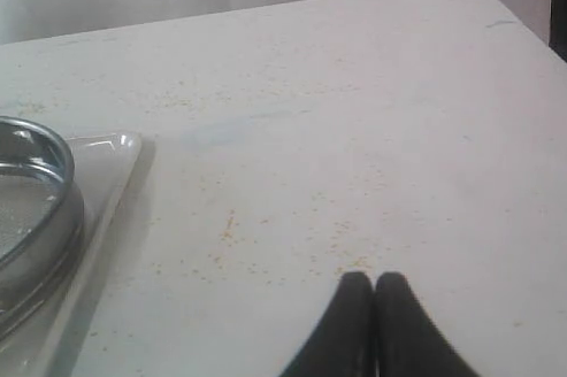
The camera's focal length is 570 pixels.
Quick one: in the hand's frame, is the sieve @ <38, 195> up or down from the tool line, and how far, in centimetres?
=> Down: 8.5 centimetres
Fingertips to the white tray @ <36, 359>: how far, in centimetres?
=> 25.5 centimetres
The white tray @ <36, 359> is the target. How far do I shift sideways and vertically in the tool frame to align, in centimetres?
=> Left: 17.0 centimetres, then down: 12.4 centimetres
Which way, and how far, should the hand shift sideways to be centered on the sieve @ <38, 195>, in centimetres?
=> Left: 22.6 centimetres
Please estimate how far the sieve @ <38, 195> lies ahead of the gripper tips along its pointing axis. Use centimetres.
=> 27.0 centimetres
